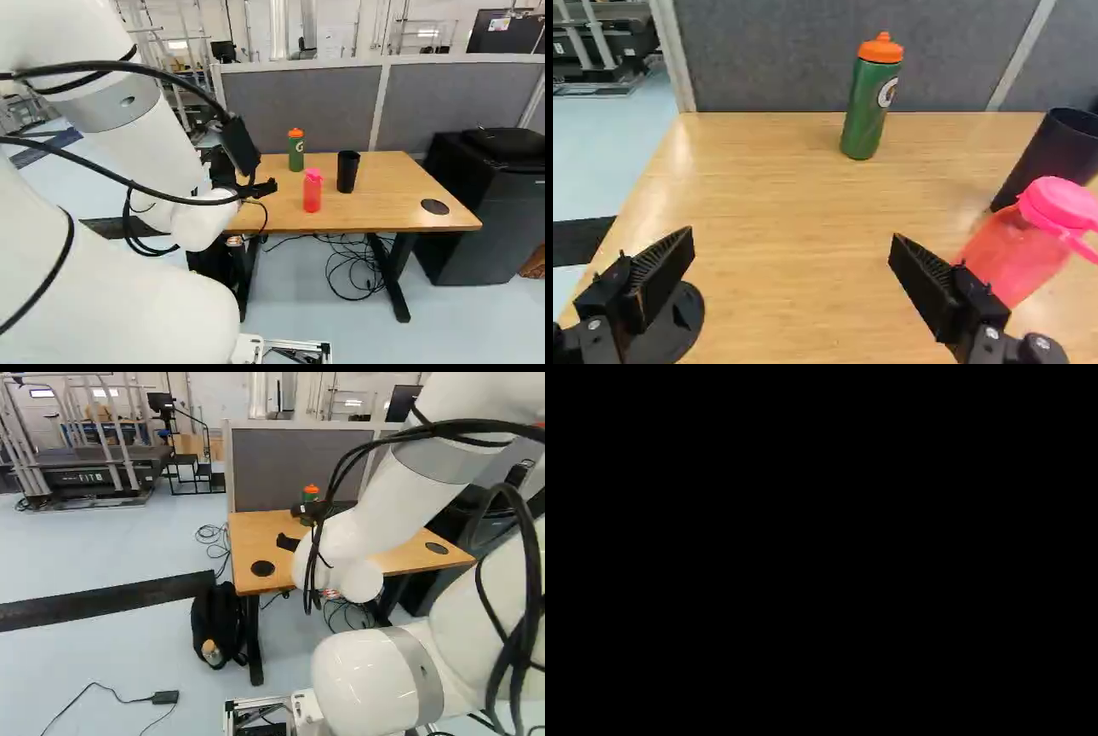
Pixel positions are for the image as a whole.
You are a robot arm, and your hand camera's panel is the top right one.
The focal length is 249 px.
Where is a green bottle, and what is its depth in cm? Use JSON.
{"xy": [867, 111], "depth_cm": 43.7}
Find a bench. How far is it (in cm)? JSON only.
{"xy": [771, 263], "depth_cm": 32.6}
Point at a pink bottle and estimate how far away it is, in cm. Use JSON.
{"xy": [1012, 255], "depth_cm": 21.4}
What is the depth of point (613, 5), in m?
2.433
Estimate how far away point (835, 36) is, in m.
0.577
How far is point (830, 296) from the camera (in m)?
0.297
